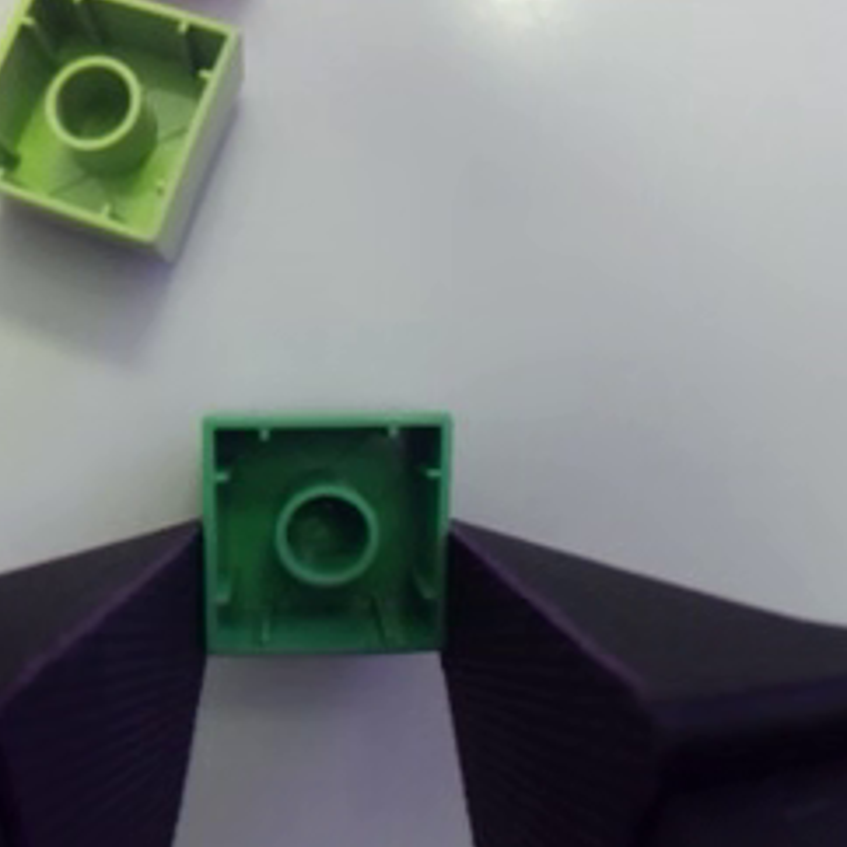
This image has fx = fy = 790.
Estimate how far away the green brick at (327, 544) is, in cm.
10.8
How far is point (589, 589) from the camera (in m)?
0.069
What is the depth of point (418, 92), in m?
0.125
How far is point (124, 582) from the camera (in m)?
0.072
